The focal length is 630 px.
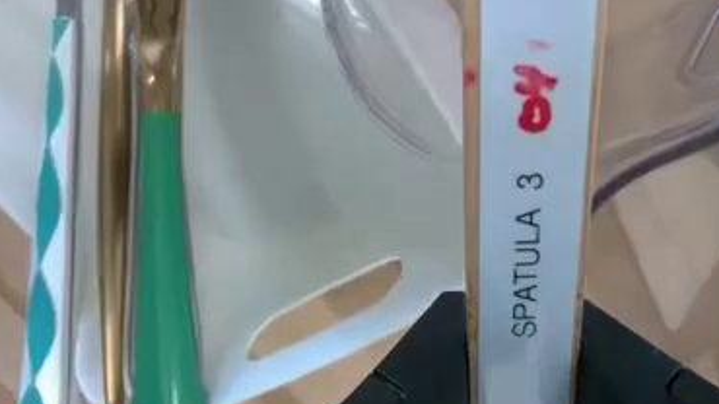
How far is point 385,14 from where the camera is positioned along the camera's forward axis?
194 millimetres

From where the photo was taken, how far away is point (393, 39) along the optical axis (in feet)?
0.647

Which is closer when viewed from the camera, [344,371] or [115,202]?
[115,202]

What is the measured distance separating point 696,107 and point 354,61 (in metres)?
0.108

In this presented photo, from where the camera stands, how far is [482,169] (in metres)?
0.070

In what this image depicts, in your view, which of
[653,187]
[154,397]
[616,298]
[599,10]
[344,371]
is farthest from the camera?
[344,371]

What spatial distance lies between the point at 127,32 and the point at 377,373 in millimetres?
134

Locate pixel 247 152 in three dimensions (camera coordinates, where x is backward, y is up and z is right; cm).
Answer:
(-21.6, 1.6, -3.5)

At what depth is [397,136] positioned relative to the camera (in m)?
0.208

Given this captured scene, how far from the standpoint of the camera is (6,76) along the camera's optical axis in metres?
0.213

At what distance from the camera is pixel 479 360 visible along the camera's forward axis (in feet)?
0.261

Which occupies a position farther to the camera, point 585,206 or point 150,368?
point 150,368

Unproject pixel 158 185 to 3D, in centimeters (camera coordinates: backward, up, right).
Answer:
(-17.5, 0.4, -5.1)

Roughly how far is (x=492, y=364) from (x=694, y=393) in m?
0.025

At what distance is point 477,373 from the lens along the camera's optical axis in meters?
0.080

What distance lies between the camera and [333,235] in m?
0.220

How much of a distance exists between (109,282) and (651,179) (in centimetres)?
16.8

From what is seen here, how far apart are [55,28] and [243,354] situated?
0.334 ft

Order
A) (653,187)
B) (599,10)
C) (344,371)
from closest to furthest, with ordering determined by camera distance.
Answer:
(599,10) → (653,187) → (344,371)

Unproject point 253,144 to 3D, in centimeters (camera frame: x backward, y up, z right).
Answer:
(-21.5, 1.9, -3.3)

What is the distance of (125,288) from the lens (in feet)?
0.602

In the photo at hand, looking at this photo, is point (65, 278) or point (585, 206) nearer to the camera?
point (585, 206)

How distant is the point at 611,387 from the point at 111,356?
0.155m
